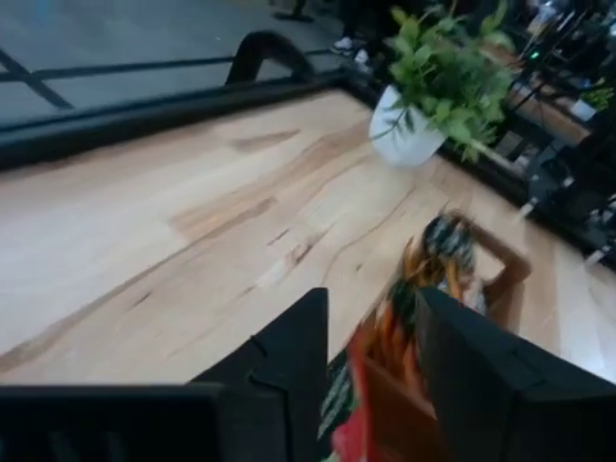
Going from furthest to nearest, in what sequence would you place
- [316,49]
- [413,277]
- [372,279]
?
[316,49], [372,279], [413,277]

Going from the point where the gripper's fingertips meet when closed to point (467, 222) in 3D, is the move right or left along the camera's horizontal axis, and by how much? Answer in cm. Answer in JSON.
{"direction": "right", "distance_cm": 9.3}

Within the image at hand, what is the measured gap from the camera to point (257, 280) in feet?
0.829

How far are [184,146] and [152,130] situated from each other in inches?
0.99

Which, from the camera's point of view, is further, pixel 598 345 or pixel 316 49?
pixel 316 49

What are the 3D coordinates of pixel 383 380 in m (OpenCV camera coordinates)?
(0.032, 0.063, 0.172)

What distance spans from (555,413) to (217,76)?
2771 millimetres

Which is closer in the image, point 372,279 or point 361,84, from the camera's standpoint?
point 372,279

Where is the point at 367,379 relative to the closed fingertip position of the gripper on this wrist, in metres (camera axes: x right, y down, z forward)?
(0.008, 0.043, 0.066)

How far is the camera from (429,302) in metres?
0.092

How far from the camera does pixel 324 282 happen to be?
0.275 meters

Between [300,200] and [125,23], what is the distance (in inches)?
110.35

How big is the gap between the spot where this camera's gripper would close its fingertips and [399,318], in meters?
0.072

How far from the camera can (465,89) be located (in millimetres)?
416

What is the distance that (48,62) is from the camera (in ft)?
6.318

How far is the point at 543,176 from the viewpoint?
24.26 inches

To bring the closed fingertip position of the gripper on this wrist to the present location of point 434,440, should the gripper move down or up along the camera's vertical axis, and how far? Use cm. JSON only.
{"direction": "down", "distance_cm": 6.9}

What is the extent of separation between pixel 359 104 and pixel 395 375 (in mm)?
486

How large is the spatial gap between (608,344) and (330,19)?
489.4 cm

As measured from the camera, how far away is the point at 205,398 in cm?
3.5

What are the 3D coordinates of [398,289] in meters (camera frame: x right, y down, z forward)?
(0.041, 0.027, 0.188)

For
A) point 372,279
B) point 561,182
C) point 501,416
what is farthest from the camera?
point 561,182

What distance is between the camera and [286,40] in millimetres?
490

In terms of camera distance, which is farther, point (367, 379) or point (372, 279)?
point (372, 279)

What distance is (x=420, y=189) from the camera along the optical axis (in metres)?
0.457

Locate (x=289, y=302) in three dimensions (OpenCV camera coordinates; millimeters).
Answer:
(-11, 43, 250)
